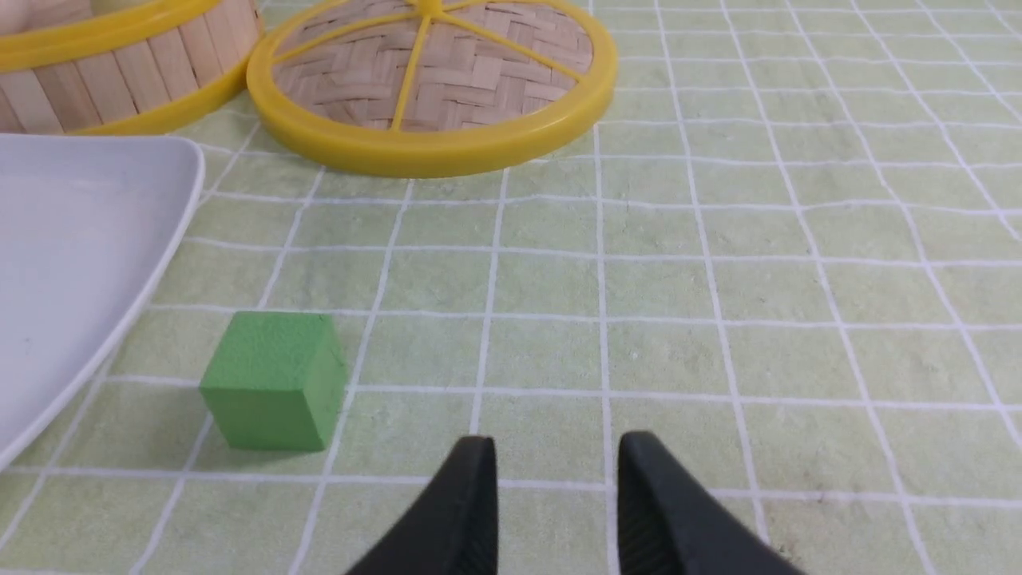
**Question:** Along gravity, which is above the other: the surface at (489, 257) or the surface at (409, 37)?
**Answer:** the surface at (409, 37)

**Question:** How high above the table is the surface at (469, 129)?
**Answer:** about 1.6 cm

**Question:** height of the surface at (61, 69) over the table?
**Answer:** about 4.8 cm

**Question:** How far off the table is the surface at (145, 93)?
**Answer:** about 2.4 cm

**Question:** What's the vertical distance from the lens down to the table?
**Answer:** about 21.3 cm

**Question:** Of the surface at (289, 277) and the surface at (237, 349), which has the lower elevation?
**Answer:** the surface at (289, 277)

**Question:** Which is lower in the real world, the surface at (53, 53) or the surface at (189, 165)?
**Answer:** the surface at (189, 165)

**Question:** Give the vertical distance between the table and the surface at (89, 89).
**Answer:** about 3.5 cm

